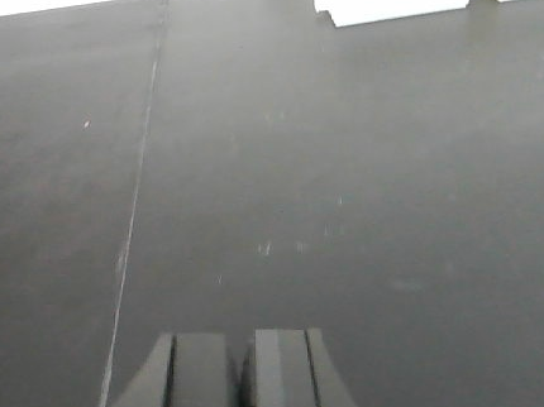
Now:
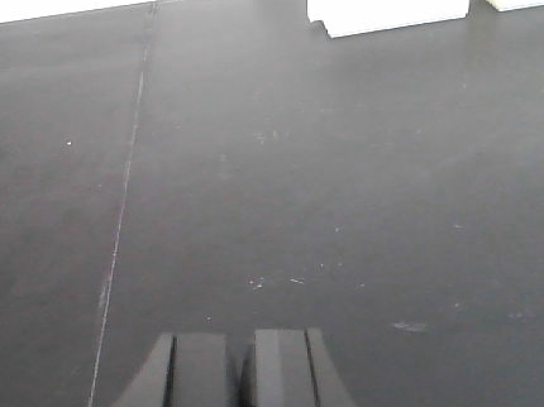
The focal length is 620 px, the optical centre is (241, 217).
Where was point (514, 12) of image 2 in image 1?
[513, 2]
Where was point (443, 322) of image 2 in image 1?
[437, 281]
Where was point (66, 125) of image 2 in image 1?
[83, 108]
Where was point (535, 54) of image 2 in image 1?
[533, 41]
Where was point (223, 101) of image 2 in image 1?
[233, 86]
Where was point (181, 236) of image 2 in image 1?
[193, 207]
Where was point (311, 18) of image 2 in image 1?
[318, 8]
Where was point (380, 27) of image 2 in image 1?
[384, 16]
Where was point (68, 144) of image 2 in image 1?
[86, 125]
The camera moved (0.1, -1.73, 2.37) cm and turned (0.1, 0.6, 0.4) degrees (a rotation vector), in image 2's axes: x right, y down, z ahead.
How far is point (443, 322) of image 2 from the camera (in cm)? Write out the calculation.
Same point in image 1: (437, 281)
Lens distortion: small
Corrected for the turn = (437, 281) rotated by (-0.1, -0.6, -0.4) degrees = (430, 281)
Disparity in y = 281 - 322 = -41 px
Pixels from centre = 281 - 217 = 64 px
Depth = (focal length * move down - pixels from centre * move ahead) / disparity = (620 * (-1.73) - 64 * 2.37) / (-41) = (-1072.6 - 151.68) / (-41) = -1224.28 / (-41) = 29.9 cm
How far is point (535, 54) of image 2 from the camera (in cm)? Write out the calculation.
Same point in image 1: (533, 41)
Lens distortion: small
Corrected for the turn = (533, 41) rotated by (-0.1, -0.6, -0.4) degrees = (524, 41)
Disparity in y = 41 - 54 = -13 px
Pixels from centre = 41 - 217 = -176 px
Depth = (focal length * move down - pixels from centre * move ahead) / disparity = (620 * (-1.73) - (-176) * 2.37) / (-13) = (-1072.6 - (-417.12)) / (-13) = -655.48 / (-13) = 50.4 cm
